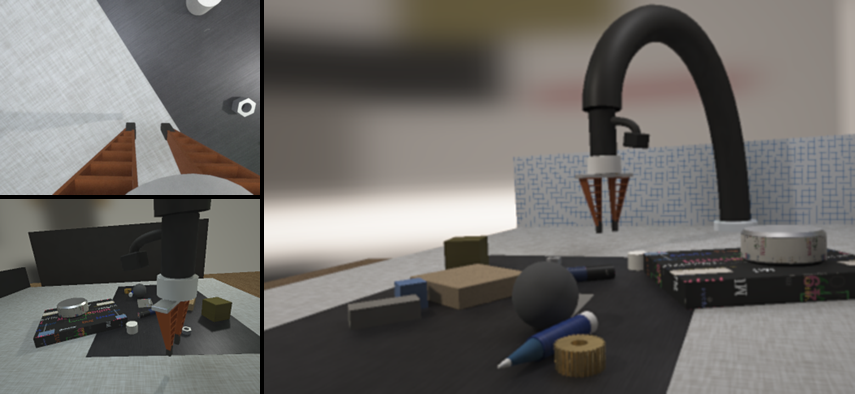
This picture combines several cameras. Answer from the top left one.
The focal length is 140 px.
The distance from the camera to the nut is 17.0 cm.
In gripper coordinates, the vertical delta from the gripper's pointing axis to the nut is 0.9 cm up.
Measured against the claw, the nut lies right.
